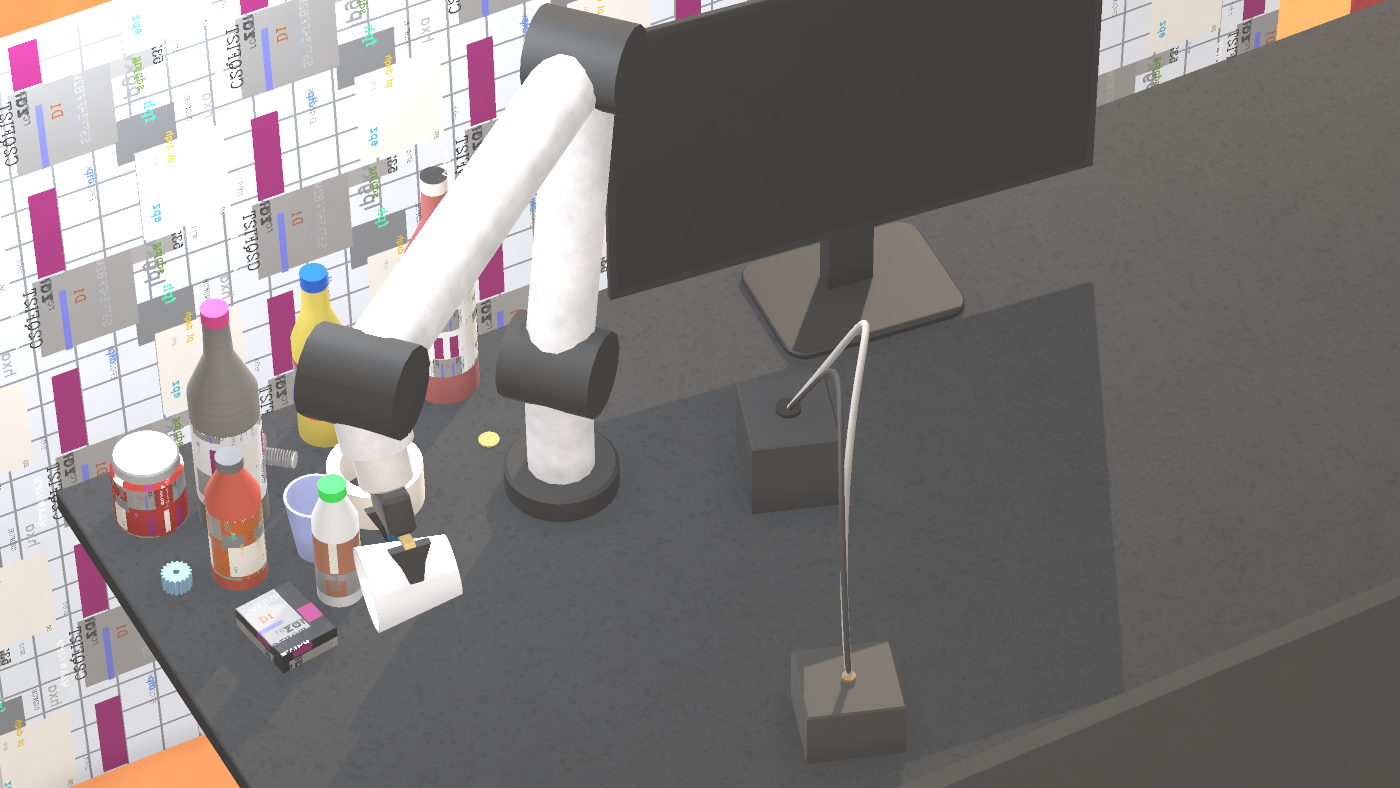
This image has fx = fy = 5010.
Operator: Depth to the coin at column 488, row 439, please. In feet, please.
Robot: 18.1
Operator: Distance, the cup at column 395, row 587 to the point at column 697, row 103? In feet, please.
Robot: 2.4
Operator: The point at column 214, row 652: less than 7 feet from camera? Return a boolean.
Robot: False
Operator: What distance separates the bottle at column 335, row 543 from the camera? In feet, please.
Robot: 17.3
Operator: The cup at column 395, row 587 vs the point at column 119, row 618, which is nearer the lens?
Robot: cup at column 395, row 587
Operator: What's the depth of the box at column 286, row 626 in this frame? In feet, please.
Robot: 17.3
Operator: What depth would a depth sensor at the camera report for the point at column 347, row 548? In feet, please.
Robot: 17.3
